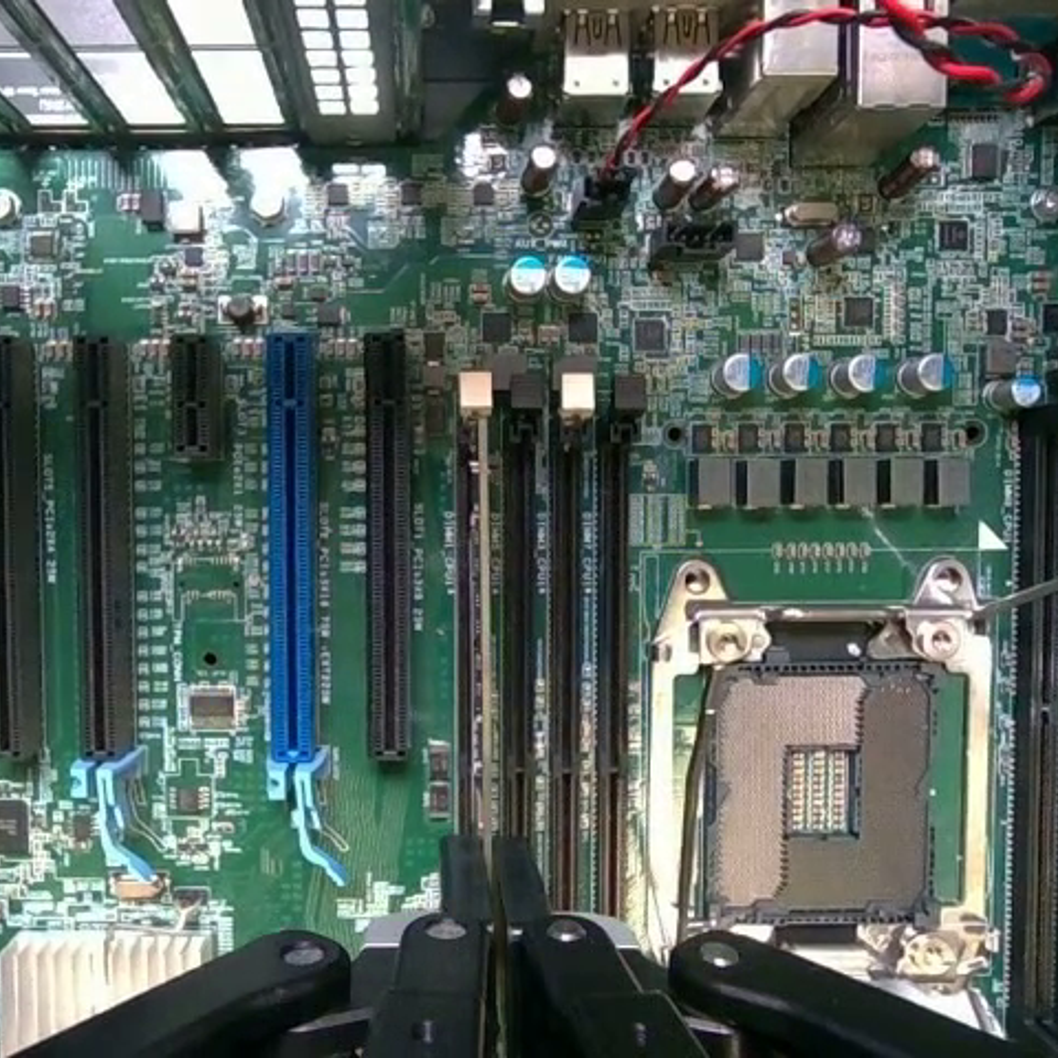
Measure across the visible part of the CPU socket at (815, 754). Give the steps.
Actual span ~ 7.8 cm
Endpoints: (646, 754), (990, 754)
Span in pixels = 990 - 646 = 344 px
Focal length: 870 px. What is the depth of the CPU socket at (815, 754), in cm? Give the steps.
Distance = focal length * actual span / span in pixels = 870 * 7.8 / 344 = 19.7 cm
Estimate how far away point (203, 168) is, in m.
0.19
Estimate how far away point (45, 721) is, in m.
0.19
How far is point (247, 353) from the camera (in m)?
0.19
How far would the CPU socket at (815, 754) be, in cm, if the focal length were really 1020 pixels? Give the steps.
Distance = focal length * actual span / span in pixels = 1020 * 7.8 / 344 = 23.1 cm
